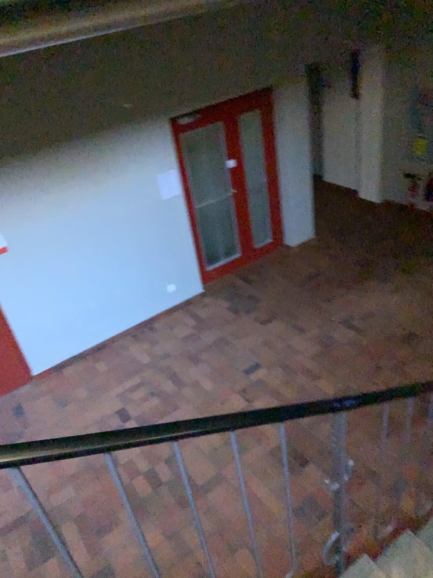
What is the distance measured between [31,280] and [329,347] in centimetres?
306

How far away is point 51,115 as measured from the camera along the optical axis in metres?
4.22

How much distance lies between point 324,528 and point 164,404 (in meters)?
1.86

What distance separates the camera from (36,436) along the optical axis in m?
4.43

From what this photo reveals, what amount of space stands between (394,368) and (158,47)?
12.3 ft

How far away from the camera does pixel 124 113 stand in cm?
457

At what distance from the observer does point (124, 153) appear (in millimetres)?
4730

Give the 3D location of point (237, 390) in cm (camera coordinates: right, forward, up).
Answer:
(20, 460, -103)

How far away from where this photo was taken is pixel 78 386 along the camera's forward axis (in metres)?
4.94

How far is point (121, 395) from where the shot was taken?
188 inches

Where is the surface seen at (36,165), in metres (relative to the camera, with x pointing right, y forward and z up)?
(-1.61, 4.32, 1.06)

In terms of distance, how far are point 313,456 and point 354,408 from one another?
0.62 metres

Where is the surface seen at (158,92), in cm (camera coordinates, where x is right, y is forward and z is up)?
(-56, 469, 185)

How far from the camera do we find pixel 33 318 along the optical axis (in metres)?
4.89

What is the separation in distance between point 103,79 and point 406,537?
4.14 metres

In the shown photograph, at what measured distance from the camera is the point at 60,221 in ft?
15.2

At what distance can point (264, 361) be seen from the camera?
4898 millimetres

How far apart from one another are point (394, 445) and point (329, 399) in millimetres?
676
